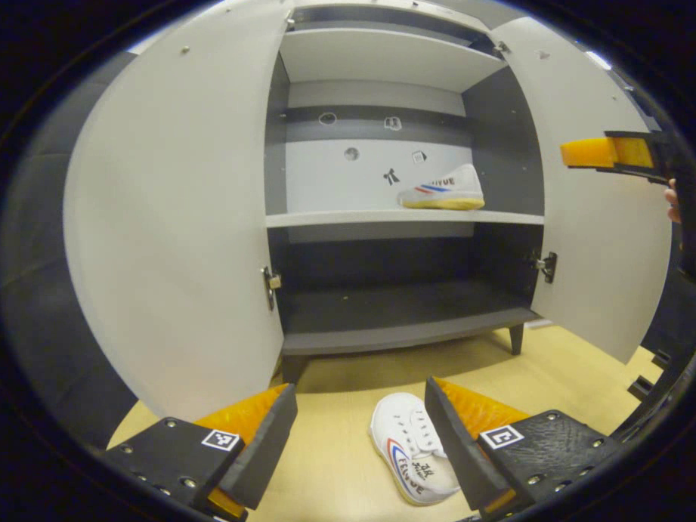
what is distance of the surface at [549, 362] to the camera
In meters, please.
0.300
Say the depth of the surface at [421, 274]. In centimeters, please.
57.8
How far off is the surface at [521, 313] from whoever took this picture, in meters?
0.323
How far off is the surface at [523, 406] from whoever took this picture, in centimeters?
22.1
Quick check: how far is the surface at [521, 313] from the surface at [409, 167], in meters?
0.444
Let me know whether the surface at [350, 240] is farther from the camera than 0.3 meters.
Yep
